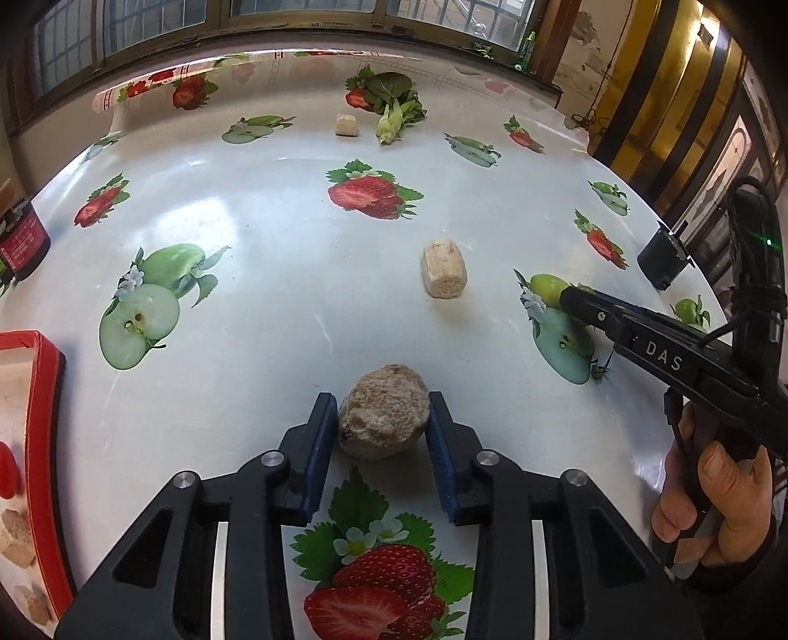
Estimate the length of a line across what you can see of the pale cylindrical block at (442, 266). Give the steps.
Actual size: about 3.4 cm
Opposite edges: (436, 241), (450, 298)
Size in pixels = sqrt((450 - 436)^2 + (298 - 241)^2) = 59 px
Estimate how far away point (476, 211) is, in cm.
23.4
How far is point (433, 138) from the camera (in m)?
0.317
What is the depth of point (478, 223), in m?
0.225
